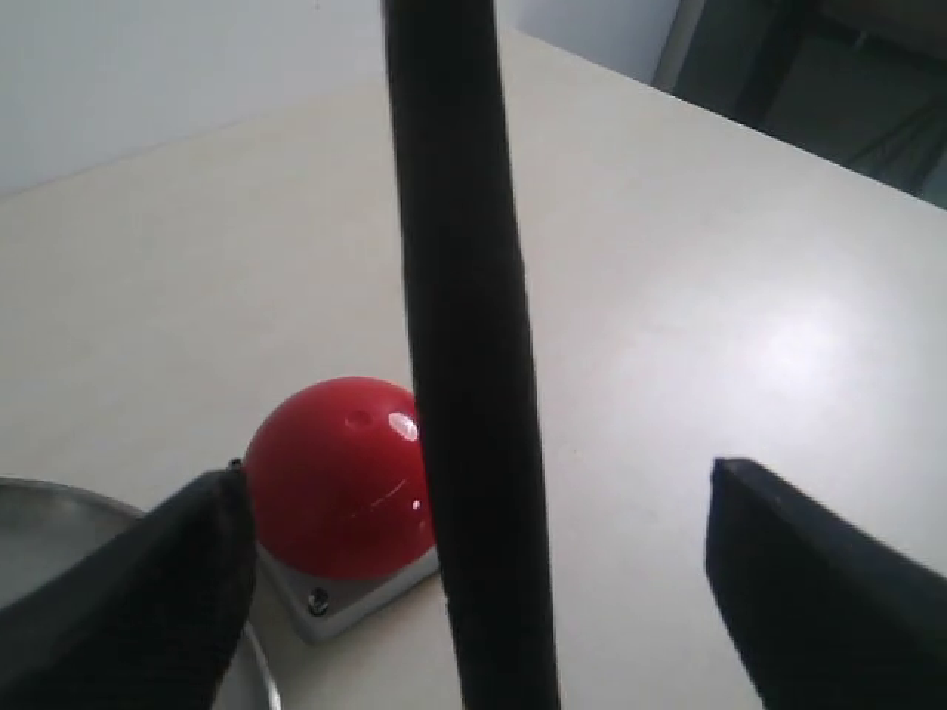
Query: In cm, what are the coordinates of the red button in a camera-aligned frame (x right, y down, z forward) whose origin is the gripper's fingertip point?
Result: (-5.4, 2.3, 15.5)
